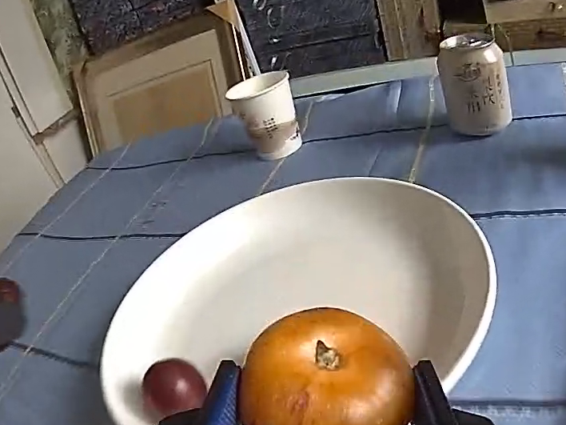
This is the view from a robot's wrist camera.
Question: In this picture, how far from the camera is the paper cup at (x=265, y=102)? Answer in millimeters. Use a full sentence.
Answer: Relative to the camera, the paper cup at (x=265, y=102) sits at a depth of 499 mm.

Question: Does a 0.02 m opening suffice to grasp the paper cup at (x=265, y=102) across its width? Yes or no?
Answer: no

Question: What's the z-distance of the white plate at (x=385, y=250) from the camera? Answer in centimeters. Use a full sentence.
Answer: The distance from the camera to the white plate at (x=385, y=250) is 35.3 cm.

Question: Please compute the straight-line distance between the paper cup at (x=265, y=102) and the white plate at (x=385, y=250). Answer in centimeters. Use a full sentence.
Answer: The paper cup at (x=265, y=102) and the white plate at (x=385, y=250) sit about 23.8 cm from each other.

